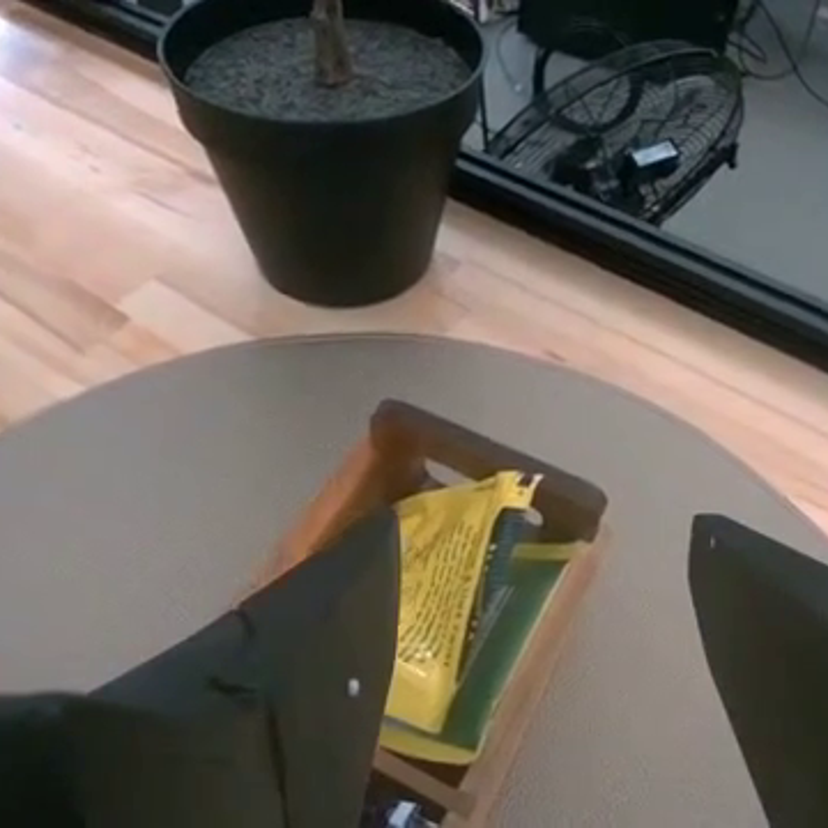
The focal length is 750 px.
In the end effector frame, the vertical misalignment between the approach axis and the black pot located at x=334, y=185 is 0.040 m up.
